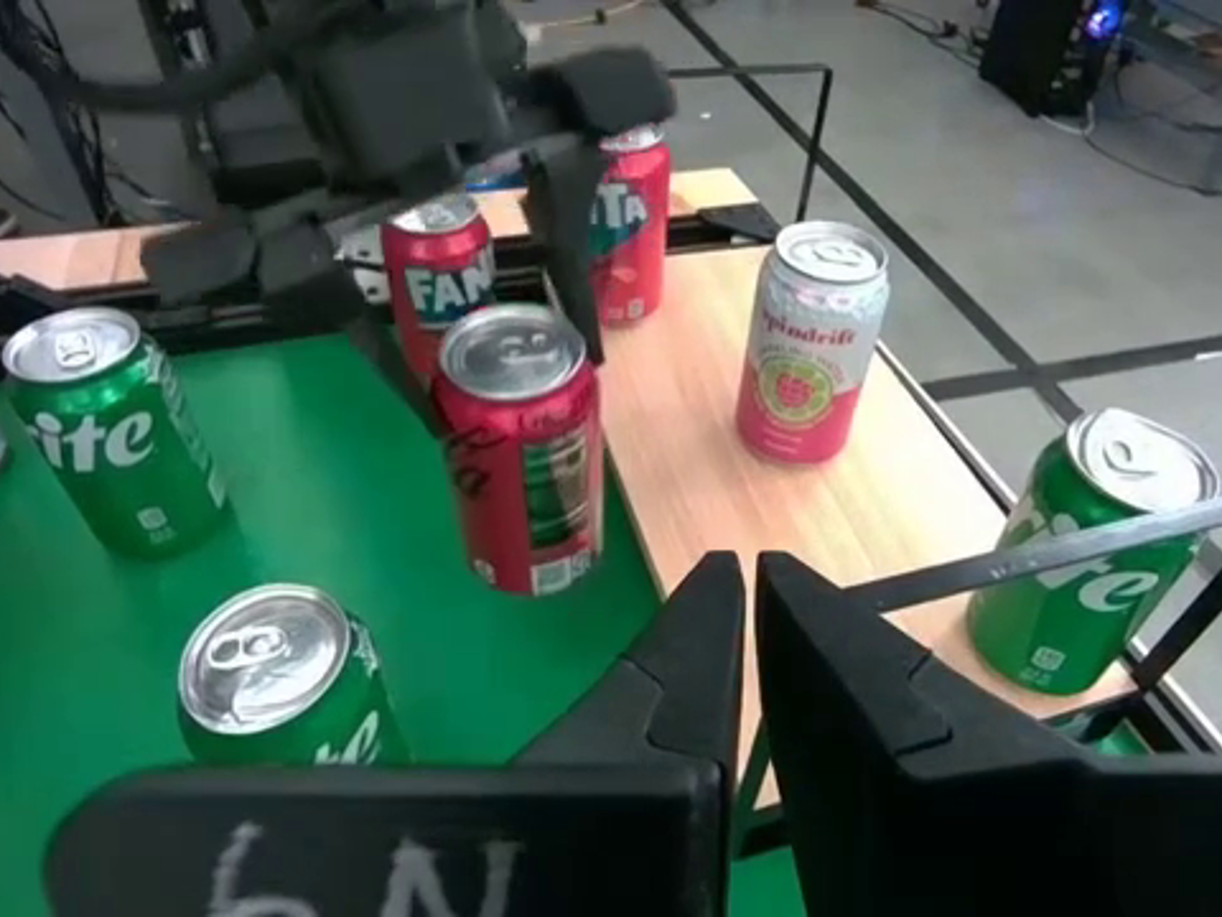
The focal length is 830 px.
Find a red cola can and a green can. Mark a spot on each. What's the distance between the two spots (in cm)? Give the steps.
Red cola can: pixel (439, 238), depth ≈ 47.5 cm
Green can: pixel (98, 398), depth ≈ 36.9 cm
Gap across the image ≈ 15.7 cm
Depth gap = 47.5 - 36.9 = 10.6 cm
Total distance = sqrt(gap across the image^2 + depth gap^2) = sqrt(15.7^2 + 10.6^2) = 18.9 cm
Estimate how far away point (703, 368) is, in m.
0.519
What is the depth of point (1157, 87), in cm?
326.6
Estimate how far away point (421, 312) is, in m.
0.498
